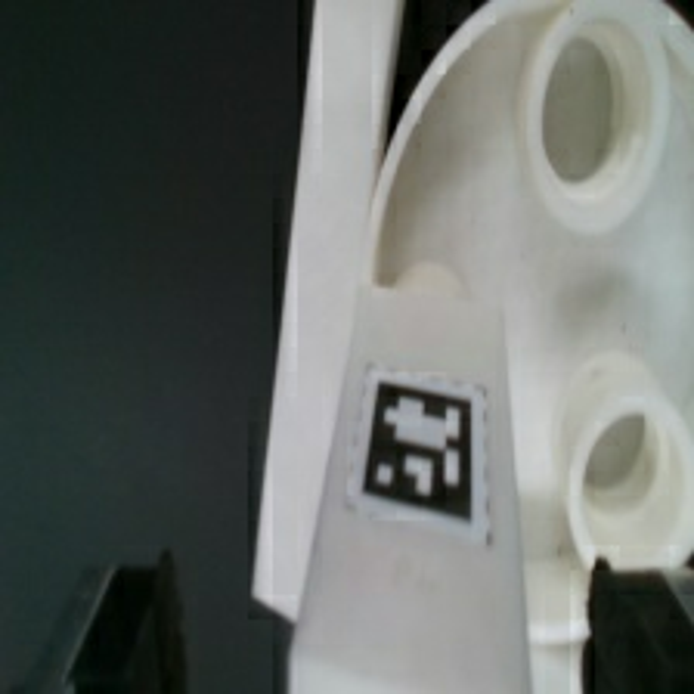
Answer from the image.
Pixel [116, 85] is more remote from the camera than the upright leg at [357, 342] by 5.2 centimeters.
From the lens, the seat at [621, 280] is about 14.7 centimeters away.
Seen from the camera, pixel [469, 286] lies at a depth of 15.5 centimeters.
